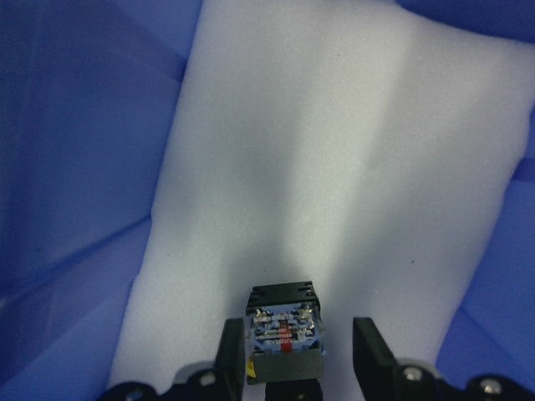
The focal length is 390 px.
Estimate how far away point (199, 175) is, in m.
0.21
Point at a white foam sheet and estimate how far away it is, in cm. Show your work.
Location: (346, 145)
Endpoints: (161, 170), (483, 250)
Size in the image = √((483 − 161)² + (250 − 170)²) = 332 px
True size ≈ 17.6 cm
Distance = focal length × true size ÷ size in the image = 390 × 17.6 ÷ 332 = 20.7 cm
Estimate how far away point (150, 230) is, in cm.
21.3
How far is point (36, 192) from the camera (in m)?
0.11
